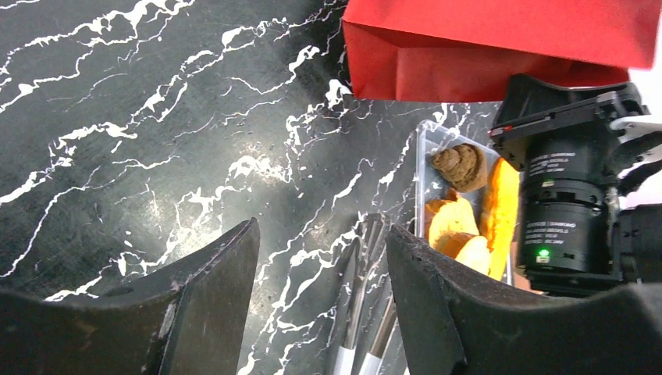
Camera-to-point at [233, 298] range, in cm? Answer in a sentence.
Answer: From the lens, the point at [233, 298] is about 11.6 cm away.
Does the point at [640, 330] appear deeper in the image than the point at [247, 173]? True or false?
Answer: false
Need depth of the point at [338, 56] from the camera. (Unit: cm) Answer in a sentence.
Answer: The camera sees the point at [338, 56] at a depth of 40.0 cm.
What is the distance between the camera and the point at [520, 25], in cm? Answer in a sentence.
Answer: The distance from the camera to the point at [520, 25] is 29.0 cm.
